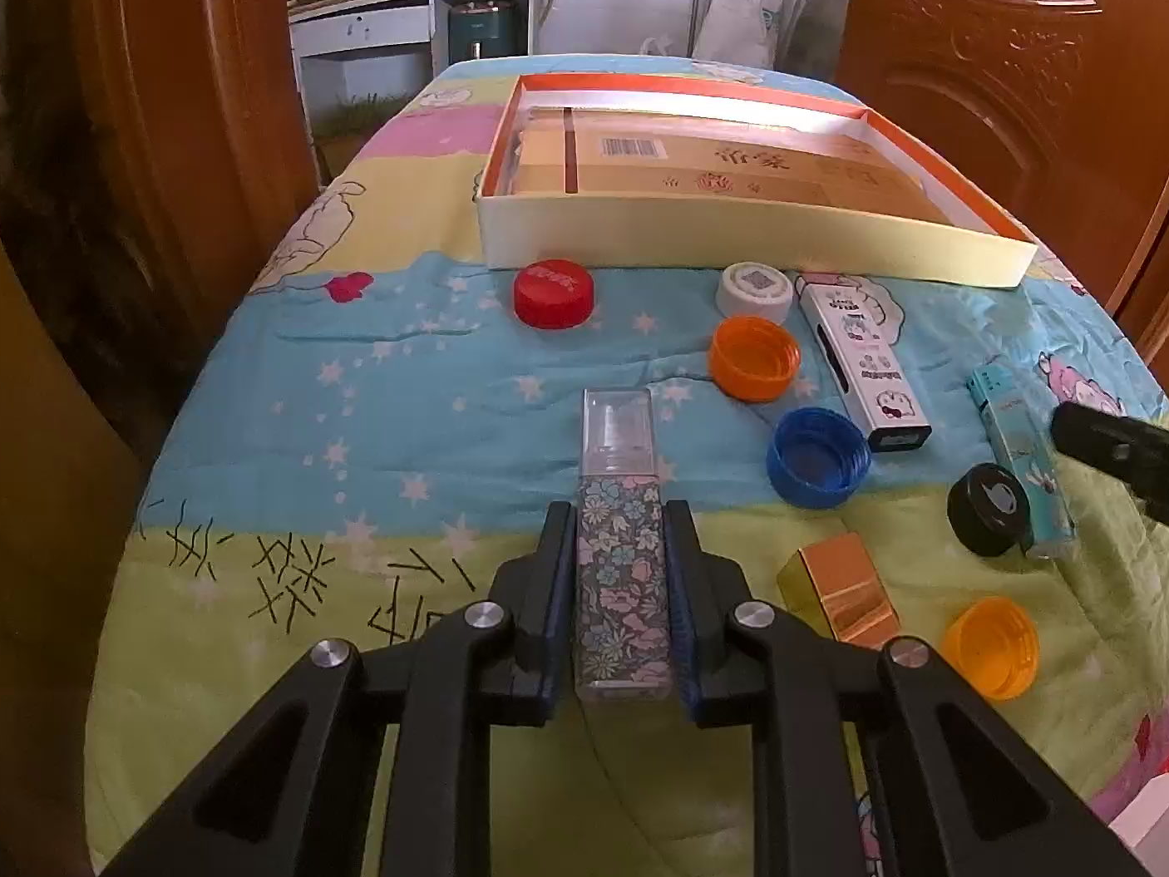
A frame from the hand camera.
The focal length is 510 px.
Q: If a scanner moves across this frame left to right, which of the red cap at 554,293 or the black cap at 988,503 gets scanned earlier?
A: the red cap
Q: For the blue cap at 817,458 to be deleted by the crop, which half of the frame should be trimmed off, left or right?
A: right
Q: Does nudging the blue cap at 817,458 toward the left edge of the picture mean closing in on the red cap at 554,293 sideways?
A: yes
